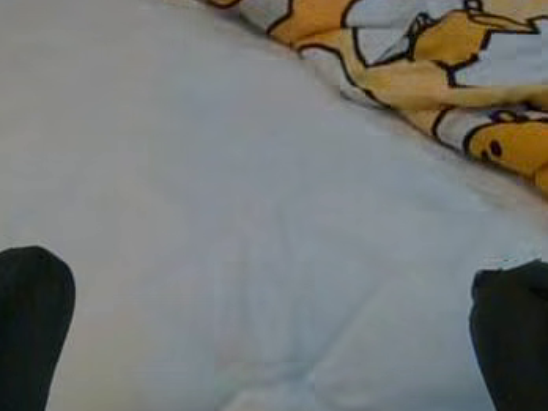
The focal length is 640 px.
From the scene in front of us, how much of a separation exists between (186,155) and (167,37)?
8.68 inches

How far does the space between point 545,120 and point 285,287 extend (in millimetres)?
196

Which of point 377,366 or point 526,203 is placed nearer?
point 377,366

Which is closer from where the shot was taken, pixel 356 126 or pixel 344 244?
pixel 344 244

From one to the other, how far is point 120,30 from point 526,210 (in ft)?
1.501

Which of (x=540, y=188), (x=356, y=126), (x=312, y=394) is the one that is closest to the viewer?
(x=312, y=394)

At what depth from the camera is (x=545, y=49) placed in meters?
0.521

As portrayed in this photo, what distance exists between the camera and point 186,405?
34.2 cm

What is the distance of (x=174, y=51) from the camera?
63.6cm

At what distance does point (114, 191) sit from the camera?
18.07 inches

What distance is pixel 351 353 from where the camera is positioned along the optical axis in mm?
360

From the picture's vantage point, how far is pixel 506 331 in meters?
0.094

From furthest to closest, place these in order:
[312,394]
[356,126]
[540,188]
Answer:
1. [356,126]
2. [540,188]
3. [312,394]

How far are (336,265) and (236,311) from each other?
6.8 cm

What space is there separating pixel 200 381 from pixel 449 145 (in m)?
0.250

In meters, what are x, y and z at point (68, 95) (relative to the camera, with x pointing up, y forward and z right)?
(0.100, 0.579, -0.187)

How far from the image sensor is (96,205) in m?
0.446

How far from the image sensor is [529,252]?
39.5cm

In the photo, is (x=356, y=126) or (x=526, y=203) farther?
(x=356, y=126)

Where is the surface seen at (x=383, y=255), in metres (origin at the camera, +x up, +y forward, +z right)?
(-0.031, 0.399, 0.066)

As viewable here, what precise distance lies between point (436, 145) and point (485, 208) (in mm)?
73

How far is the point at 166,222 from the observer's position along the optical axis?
0.429m

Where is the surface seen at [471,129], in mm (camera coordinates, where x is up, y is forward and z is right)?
(51, 454, 133)
